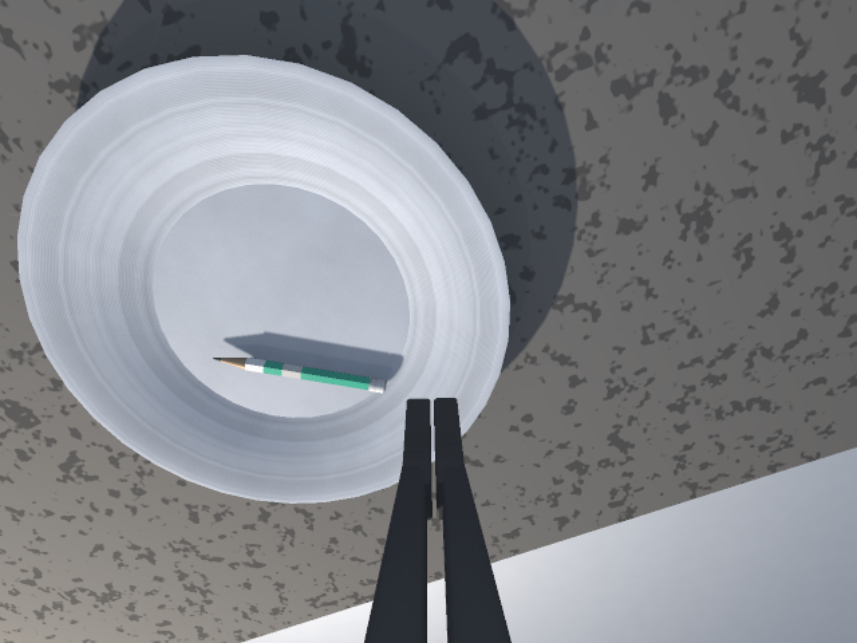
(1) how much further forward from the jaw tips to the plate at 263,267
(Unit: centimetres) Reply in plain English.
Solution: Ignoring sideways offset, the plate at 263,267 is ahead of the fingertips along the gripper's axis by 10.1 cm.
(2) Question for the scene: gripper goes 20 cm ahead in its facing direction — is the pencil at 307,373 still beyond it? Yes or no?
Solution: No
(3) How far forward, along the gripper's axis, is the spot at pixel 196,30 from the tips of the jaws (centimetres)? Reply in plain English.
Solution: Along where the gripper points, the separation between its tips and the spot at pixel 196,30 is 10.6 cm.
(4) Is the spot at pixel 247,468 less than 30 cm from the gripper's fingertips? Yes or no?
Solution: Yes
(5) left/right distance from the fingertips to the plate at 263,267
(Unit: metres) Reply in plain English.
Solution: The left/right displacement of the plate at 263,267 relative to the tool tip is 0.079 m to the left.
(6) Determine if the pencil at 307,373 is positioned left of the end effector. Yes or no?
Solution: Yes
